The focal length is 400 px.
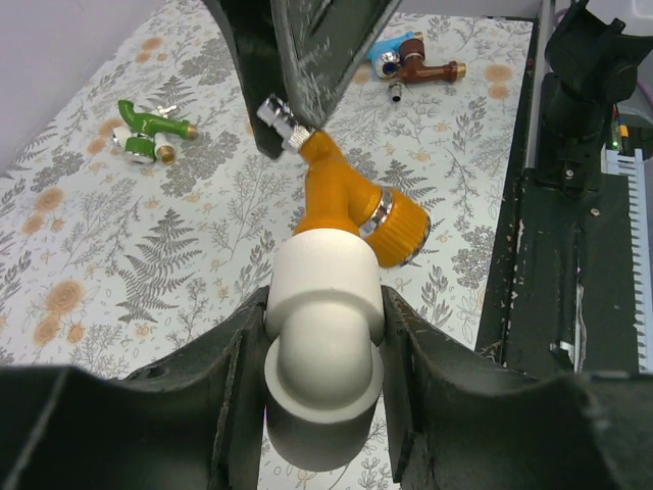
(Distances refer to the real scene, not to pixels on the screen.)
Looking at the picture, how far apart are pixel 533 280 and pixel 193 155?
465mm

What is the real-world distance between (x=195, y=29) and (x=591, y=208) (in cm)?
71.8

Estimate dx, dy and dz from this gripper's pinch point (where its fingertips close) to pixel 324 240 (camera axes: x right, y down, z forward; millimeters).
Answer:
(0, -21, -24)

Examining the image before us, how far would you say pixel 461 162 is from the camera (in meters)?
0.502

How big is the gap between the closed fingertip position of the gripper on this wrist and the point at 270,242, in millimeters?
337

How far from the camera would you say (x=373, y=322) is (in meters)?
0.116

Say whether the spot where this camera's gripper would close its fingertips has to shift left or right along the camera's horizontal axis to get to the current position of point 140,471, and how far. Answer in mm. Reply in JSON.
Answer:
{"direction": "left", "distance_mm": 26}

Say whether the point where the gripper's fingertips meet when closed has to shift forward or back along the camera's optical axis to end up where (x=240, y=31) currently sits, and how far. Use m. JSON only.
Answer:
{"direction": "forward", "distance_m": 0.057}

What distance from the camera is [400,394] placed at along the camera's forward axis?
0.328 ft

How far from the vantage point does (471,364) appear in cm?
8.0

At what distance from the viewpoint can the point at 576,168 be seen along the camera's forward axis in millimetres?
459

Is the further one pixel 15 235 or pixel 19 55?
pixel 19 55

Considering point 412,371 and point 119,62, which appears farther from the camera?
point 119,62

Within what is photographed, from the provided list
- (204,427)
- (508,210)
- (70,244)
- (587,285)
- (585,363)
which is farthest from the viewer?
(70,244)

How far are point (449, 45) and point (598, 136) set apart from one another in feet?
0.891

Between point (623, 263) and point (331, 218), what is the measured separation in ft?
1.301

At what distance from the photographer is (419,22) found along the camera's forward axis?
662mm

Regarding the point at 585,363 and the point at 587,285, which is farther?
the point at 587,285

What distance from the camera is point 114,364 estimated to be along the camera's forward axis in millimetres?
424

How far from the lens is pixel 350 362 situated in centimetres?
10.2

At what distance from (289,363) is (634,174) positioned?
0.521 metres

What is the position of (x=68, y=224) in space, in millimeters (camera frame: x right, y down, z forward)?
(-355, -30, 532)

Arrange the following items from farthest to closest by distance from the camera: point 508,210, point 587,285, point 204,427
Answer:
1. point 508,210
2. point 587,285
3. point 204,427

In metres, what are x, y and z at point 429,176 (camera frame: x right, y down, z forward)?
(0.120, -0.087, 0.498)

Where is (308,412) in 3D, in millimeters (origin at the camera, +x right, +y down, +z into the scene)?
(-6, 42, 101)

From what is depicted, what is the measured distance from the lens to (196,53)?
697 millimetres

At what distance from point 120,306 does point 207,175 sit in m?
0.202
